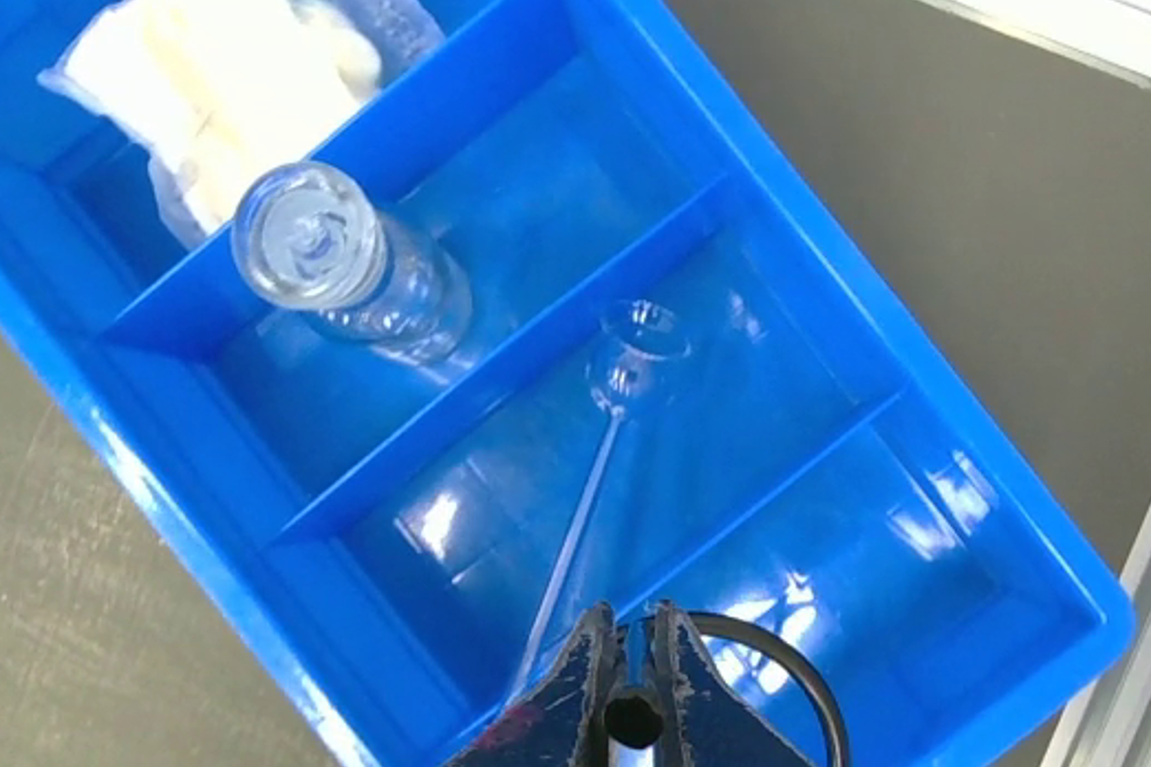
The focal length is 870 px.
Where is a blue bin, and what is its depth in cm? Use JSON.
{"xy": [367, 508], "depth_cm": 30.8}
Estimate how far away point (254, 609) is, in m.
0.237
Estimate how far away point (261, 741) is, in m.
0.327
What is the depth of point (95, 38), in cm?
25.7
